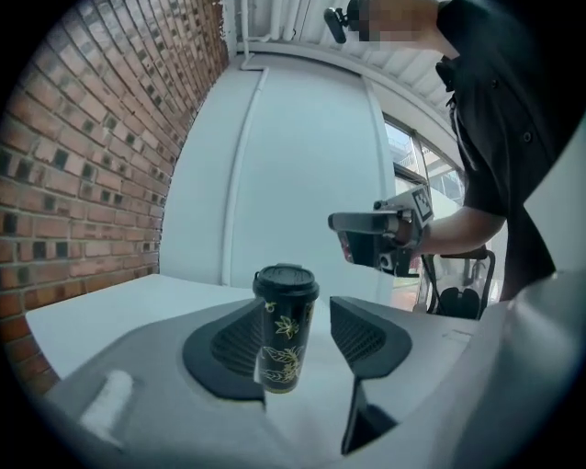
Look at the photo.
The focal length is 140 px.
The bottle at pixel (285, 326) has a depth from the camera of fourteen centimetres.
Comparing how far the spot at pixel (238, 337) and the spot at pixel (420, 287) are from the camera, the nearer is the spot at pixel (238, 337).
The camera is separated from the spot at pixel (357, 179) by seventy-five centimetres.
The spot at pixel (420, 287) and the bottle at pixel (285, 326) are one hundred eighty-one centimetres apart.
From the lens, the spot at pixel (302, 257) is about sixty-eight centimetres away.
